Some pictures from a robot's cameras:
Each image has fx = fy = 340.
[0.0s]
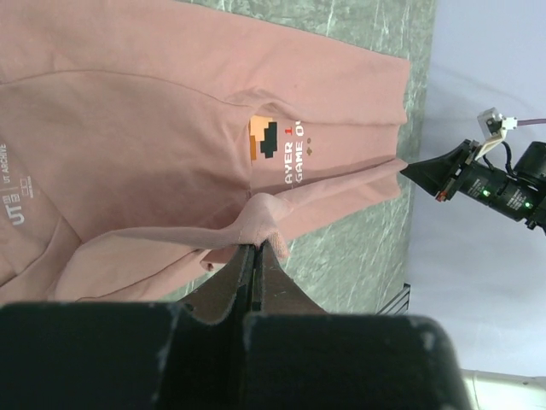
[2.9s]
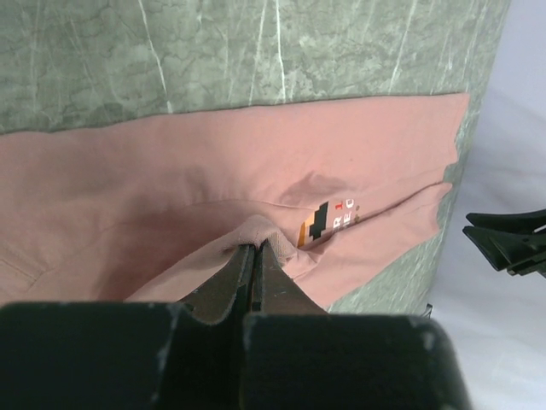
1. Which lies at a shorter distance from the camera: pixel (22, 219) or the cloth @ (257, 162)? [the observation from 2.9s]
Pixel (22, 219)
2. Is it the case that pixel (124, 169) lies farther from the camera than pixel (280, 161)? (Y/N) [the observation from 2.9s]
N
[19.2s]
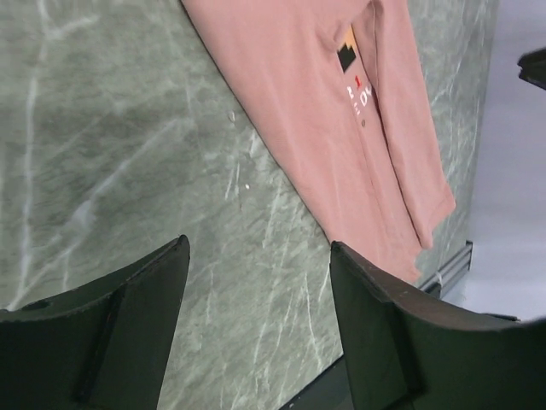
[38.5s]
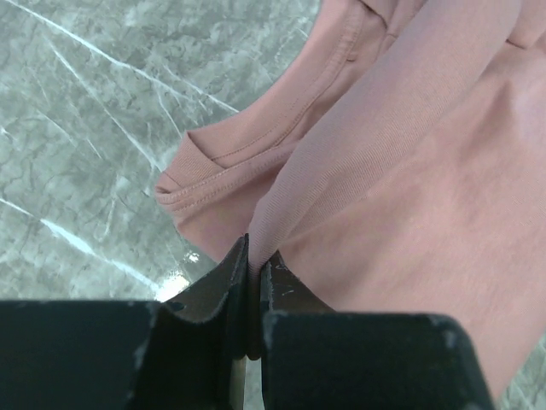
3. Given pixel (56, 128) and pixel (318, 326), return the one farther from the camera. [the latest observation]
Pixel (56, 128)
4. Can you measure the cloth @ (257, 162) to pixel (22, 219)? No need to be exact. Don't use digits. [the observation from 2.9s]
One hundred fifty-three millimetres
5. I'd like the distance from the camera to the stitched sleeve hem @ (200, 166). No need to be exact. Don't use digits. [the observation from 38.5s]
One hundred eighty-one millimetres
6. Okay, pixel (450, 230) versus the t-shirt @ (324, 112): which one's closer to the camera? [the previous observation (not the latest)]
The t-shirt @ (324, 112)
